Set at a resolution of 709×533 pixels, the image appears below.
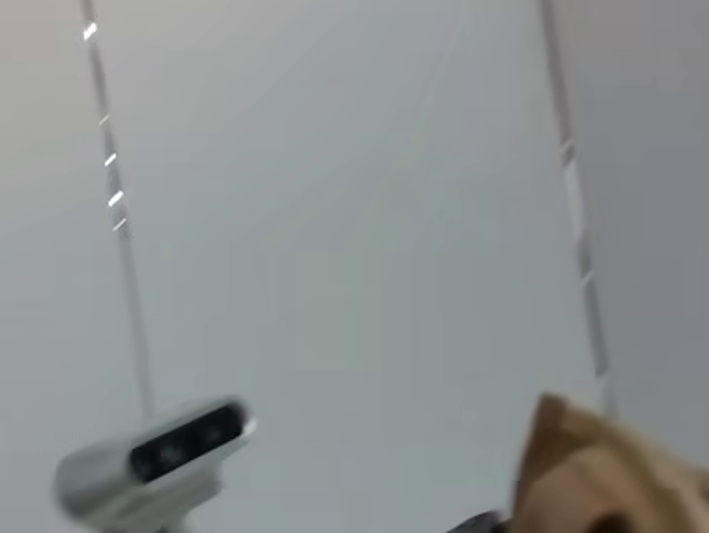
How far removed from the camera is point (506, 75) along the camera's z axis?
3.458ft

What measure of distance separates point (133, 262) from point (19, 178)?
110 millimetres

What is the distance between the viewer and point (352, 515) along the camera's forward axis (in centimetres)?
97.6

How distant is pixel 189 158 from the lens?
0.96 metres

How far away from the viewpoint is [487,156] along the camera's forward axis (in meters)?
1.04

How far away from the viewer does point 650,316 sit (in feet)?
3.25

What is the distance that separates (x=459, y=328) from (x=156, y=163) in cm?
30.4

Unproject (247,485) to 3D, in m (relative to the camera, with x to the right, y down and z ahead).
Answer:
(-0.090, 0.185, 0.949)

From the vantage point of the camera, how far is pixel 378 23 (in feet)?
3.34

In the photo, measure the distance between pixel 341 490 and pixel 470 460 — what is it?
4.93 inches

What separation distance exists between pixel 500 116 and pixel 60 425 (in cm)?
47.6

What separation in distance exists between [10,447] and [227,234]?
24.5 cm

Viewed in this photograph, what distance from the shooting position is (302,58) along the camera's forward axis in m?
0.99

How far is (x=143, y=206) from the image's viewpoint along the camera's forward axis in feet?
3.08

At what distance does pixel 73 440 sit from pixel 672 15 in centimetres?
58.6

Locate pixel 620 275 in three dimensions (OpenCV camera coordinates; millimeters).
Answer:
(239, 9, 1020)

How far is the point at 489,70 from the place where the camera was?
105.0 cm

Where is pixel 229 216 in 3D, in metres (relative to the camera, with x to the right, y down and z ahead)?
(-0.106, -0.043, 0.962)
